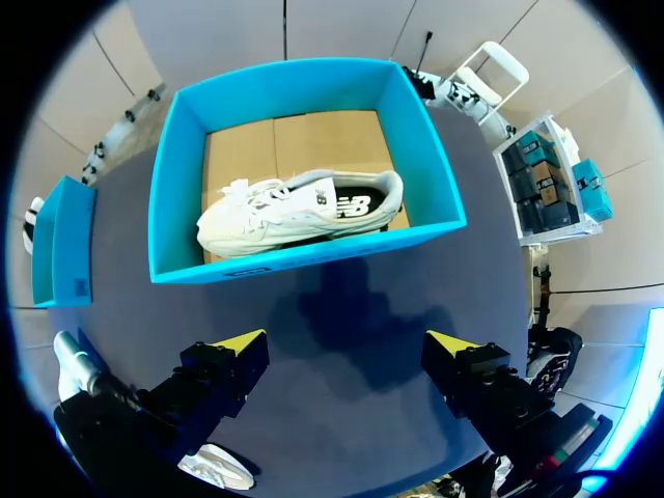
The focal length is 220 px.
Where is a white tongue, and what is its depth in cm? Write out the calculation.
Position in the image: (316, 196)
Edge pixels: (289, 198), (335, 198)
Apparent span = 335 - 289 = 46 px
Physical span ≈ 5.4 cm
Distance from the camera = focal length × physical span / apparent span = 220 × 5.4 / 46 = 25.8 cm
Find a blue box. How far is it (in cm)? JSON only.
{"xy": [307, 85], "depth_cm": 28.5}
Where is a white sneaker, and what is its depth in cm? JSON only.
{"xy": [261, 217], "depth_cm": 23.8}
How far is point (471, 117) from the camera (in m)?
0.451
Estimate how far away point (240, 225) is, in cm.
24.9
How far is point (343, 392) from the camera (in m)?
0.319
